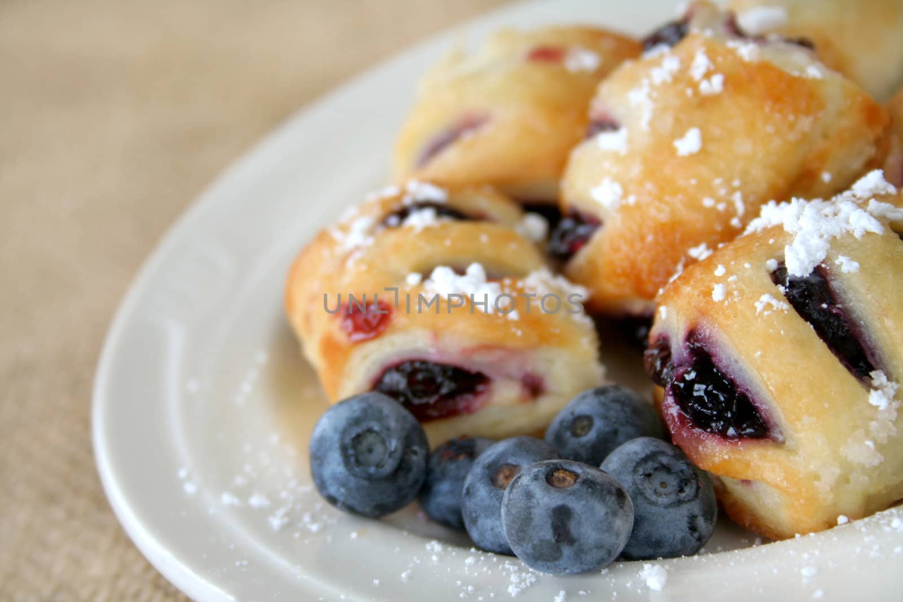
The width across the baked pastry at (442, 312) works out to 1.3 inches.
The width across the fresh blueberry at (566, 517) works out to 0.6 inches.
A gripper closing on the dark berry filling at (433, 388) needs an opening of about 0.3 inches.
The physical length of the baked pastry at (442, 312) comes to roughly 1.8 inches.
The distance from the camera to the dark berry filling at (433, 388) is 7.0 inches.
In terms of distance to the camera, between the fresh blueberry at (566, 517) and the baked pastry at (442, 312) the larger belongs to the baked pastry.
